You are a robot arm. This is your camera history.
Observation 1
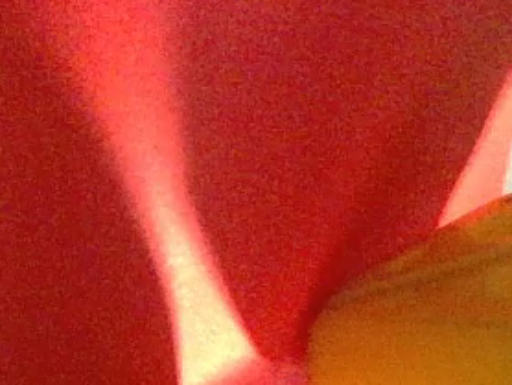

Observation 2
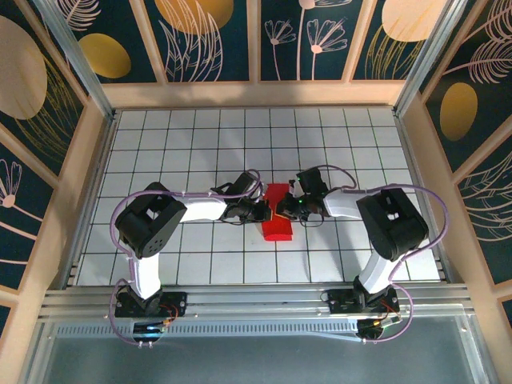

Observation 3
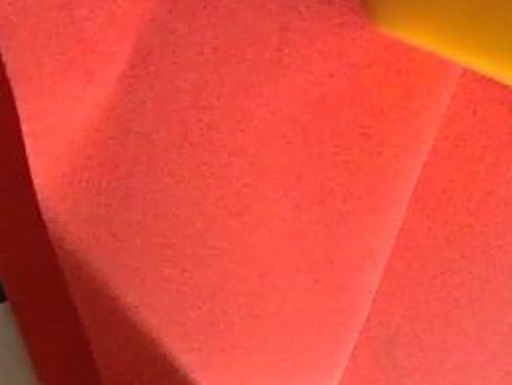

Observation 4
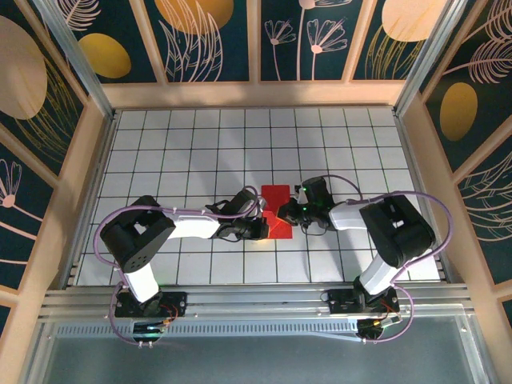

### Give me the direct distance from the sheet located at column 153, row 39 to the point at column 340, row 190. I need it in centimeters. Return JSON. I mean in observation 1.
{"estimate_cm": 3.5}

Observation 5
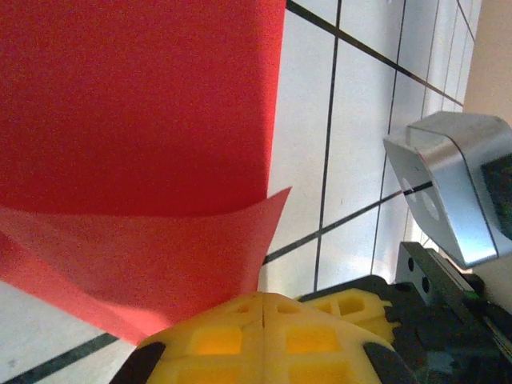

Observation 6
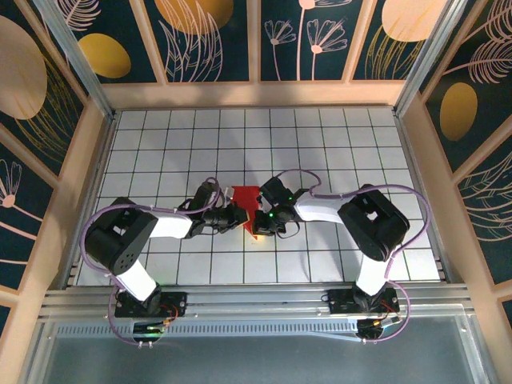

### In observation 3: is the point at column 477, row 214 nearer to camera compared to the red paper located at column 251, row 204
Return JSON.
{"estimate": false}

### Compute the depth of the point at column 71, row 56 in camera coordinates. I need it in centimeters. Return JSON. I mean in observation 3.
{"estimate_cm": 7.7}

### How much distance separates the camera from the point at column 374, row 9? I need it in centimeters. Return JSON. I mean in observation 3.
{"estimate_cm": 9.2}

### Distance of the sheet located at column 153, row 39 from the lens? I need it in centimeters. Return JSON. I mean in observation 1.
{"estimate_cm": 7.7}

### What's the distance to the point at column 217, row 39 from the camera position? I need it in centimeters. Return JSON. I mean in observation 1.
{"estimate_cm": 8.3}

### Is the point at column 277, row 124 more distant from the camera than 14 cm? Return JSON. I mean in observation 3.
{"estimate": false}

